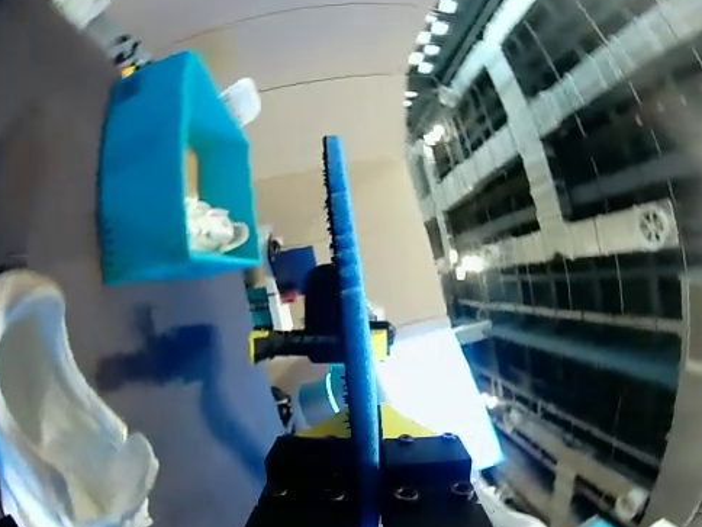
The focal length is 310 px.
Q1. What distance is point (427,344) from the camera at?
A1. 2.06 meters.

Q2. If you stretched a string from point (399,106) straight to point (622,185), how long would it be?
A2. 3.67 meters.

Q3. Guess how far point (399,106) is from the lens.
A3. 2.38 meters.

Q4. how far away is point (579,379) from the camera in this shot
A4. 4.24 meters.

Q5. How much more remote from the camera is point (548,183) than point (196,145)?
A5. 3.88 meters.

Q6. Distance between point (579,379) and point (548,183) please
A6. 3.68 meters.

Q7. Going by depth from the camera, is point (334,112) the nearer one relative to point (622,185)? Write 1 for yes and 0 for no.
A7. 1

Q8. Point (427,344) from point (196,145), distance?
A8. 1.91 meters.

